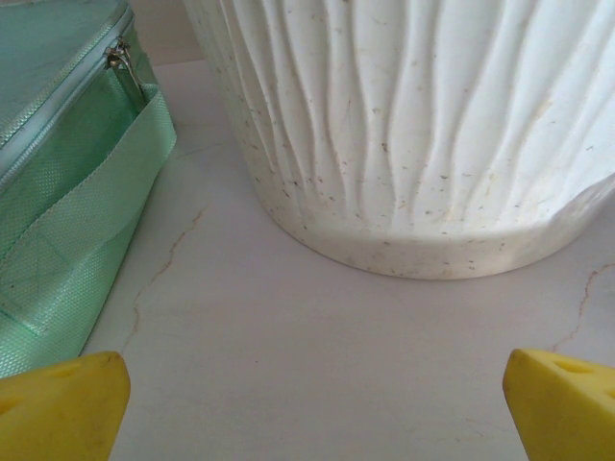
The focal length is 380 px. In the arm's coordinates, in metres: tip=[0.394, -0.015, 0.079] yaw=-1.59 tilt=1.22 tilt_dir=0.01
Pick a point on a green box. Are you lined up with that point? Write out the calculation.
Green box: pixel (67, 192)
Where the gripper would land if it went straight down: (329, 443)
Offset right in the picture: about -0.104 m
Offset up in the picture: about 0.083 m
Picture right, in the arm's axes = (cos(yaw), sin(yaw)) = (cos(-1.59), sin(-1.59)) = (-0.019, -1.000)
Picture up, in the arm's axes = (-sin(yaw), cos(yaw)) = (1.000, -0.019)
Move = offset right * picture right + offset up * picture up = -0.104 * (-0.019, -1.000) + 0.083 * (1.000, -0.019) = (0.085, 0.102) m
Target = tip + move = (0.394, -0.015) + (0.085, 0.102) = (0.479, 0.087) m
Distance to move = sqrt(0.085^2 + 0.102^2) = 0.133 m
Lined up (within 0.02 m)? 0.133 >= 0.02, so no
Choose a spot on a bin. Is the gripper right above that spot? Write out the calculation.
Bin: pixel (414, 144)
Where the gripper would land if it went straight down: (329, 443)
Offset right in the picture: about 0.035 m
Offset up in the picture: about 0.063 m
Picture right, in the arm's axes = (cos(yaw), sin(yaw)) = (cos(-1.59), sin(-1.59)) = (-0.019, -1.000)
Picture up, in the arm's axes = (-sin(yaw), cos(yaw)) = (1.000, -0.019)
Move = offset right * picture right + offset up * picture up = 0.035 * (-0.019, -1.000) + 0.063 * (1.000, -0.019) = (0.062, -0.036) m
Target = tip + move = (0.394, -0.015) + (0.062, -0.036) = (0.456, -0.051) m
Distance to move = sqrt(0.062^2 + (-0.036)^2) = 0.072 m
Lined up (within 0.02 m)? 0.072 >= 0.02, so no
